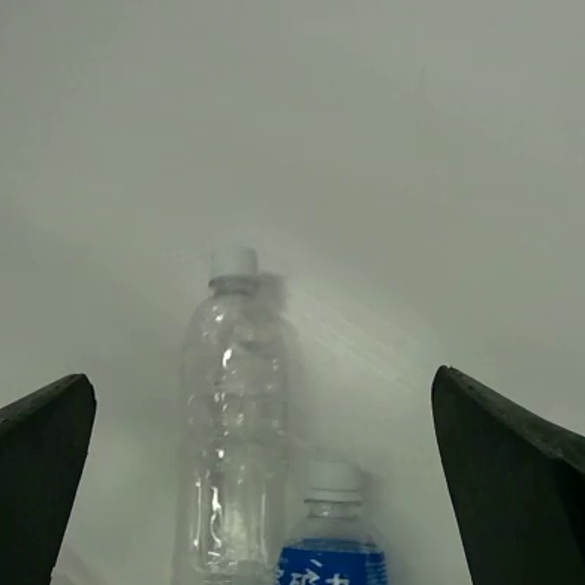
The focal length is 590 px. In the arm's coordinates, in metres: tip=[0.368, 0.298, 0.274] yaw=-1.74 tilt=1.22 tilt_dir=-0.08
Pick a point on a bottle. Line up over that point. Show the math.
Bottle: at (228, 540)
Spot straight below the gripper: (371, 459)
Error right in the picture ≈ -0.093 m
Error up in the picture ≈ -0.047 m
Picture right, in the arm's axes = (cos(yaw), sin(yaw)) = (cos(-1.74), sin(-1.74)) = (-0.168, -0.986)
Picture up, in the arm's axes = (-sin(yaw), cos(yaw)) = (0.986, -0.168)
Move = error right × picture right + error up × picture up = -0.093 × (-0.168, -0.986) + (-0.047) × (0.986, -0.168) = (-0.031, 0.100) m
New position = tip + move = (0.368, 0.298) + (-0.031, 0.100) = (0.337, 0.398) m
Distance to move = √((-0.031)² + 0.100²) = 0.105 m
Lined up already (within 0.02 m)? 0.105 ≥ 0.02, so no
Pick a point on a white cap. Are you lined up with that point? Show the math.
White cap: at (334, 481)
Spot straight below the gripper: (371, 459)
Error right in the picture ≈ -0.017 m
Error up in the picture ≈ -0.014 m
Picture right, in the arm's axes = (cos(yaw), sin(yaw)) = (cos(-1.74), sin(-1.74)) = (-0.168, -0.986)
Picture up, in the arm's axes = (-sin(yaw), cos(yaw)) = (0.986, -0.168)
Move = error right × picture right + error up × picture up = -0.017 × (-0.168, -0.986) + (-0.014) × (0.986, -0.168) = (-0.011, 0.019) m
New position = tip + move = (0.368, 0.298) + (-0.011, 0.019) = (0.357, 0.317) m
Distance to move = √((-0.011)² + 0.019²) = 0.022 m
Lined up (within 0.02 m)? 0.022 ≥ 0.02, so no
